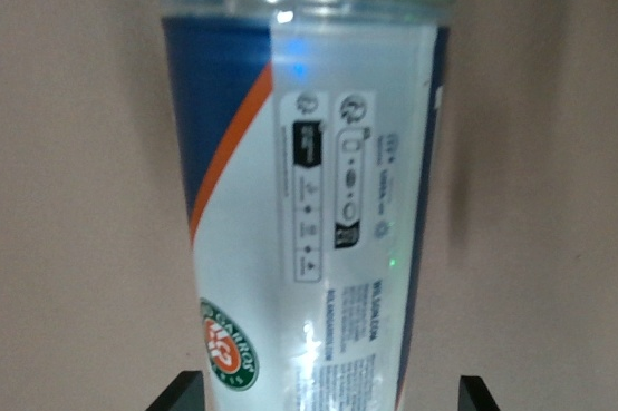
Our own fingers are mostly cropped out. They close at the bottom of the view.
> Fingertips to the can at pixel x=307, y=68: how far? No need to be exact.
~12 cm
